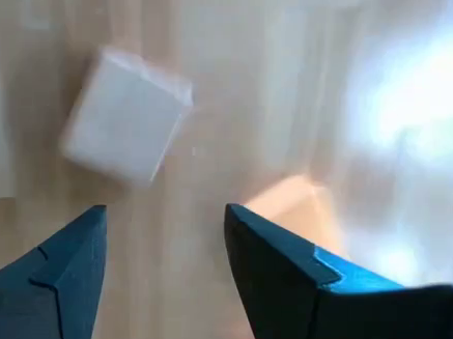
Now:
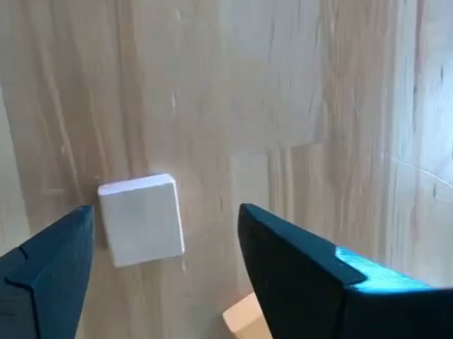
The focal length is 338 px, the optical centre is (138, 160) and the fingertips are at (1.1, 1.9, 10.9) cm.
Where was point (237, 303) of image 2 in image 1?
[269, 189]
